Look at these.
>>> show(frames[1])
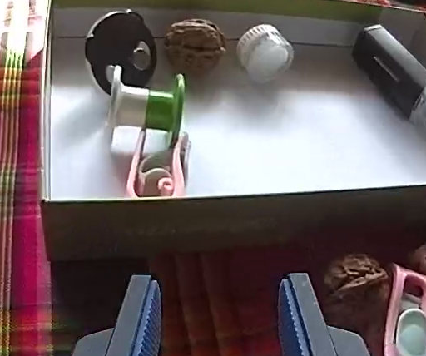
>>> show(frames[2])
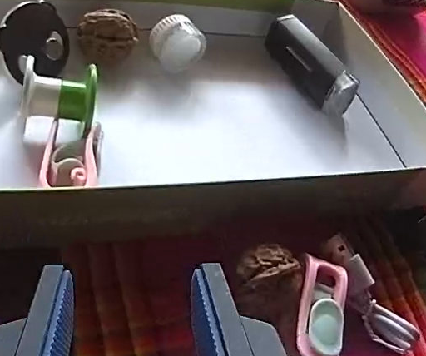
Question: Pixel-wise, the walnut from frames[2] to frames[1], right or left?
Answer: right

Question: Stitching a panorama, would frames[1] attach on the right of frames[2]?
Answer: no

